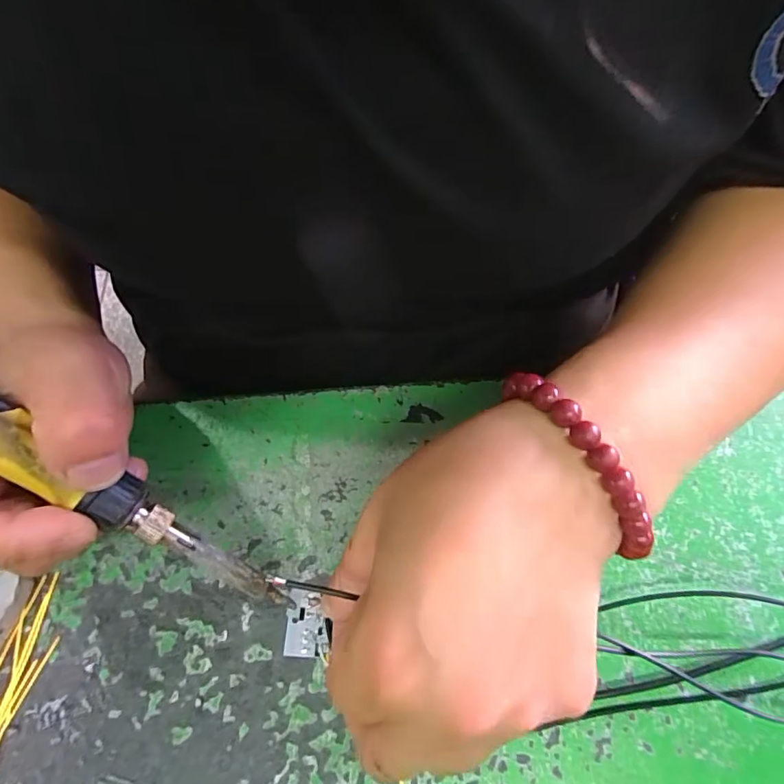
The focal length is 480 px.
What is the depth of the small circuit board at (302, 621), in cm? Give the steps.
Opposite edges: (305, 592), (305, 658)
Physical size ≈ 2.6 cm
Size in pixels = 658 - 592 = 66 px
Distance from the camera = focal length * physical size / size in pixels = 480 * 2.6 / 66 = 18.9 cm
